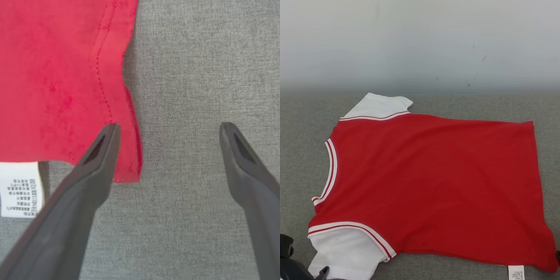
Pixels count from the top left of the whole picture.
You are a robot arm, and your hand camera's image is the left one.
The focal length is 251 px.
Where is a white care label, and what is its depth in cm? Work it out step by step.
Position in the image: (19, 188)
Opposite edges: (21, 163), (21, 218)
Span in pixels = 218 − 163 = 55 px
Physical span ≈ 3.1 cm
Distance from the camera = focal length × physical span ÷ span in pixels = 251 × 3.1 ÷ 55 = 14.1 cm
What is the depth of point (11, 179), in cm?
13.5
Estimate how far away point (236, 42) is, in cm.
14.2
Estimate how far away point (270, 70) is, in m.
0.14
